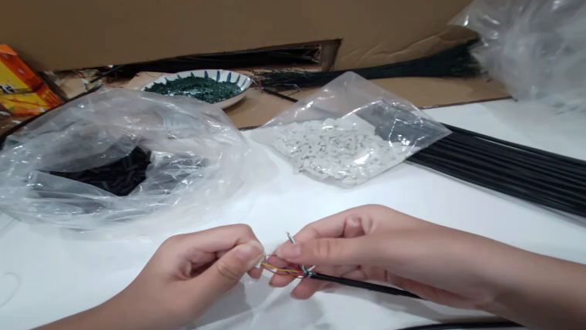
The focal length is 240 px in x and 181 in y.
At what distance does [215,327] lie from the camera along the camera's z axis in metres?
0.13

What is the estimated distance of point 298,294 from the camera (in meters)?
0.12

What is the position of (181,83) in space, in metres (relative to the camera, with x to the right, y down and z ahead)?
(-0.199, -0.184, 0.482)

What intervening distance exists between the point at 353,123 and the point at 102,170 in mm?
301

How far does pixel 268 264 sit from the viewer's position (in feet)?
0.41

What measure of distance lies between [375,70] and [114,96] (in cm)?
45.3

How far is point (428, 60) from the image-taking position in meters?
0.52

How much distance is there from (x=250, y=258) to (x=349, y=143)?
0.22 metres

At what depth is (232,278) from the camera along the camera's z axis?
0.378 feet

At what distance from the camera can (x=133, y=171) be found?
278mm

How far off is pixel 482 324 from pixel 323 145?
25.3 cm

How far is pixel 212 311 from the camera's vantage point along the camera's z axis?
146mm

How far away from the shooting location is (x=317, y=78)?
1.629 ft

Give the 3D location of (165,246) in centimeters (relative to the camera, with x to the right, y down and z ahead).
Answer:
(-7.2, 5.9, 12.1)

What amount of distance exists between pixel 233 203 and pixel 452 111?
367 millimetres

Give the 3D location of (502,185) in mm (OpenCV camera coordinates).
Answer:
(207, 30, 258)

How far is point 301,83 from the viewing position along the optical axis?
0.48 meters
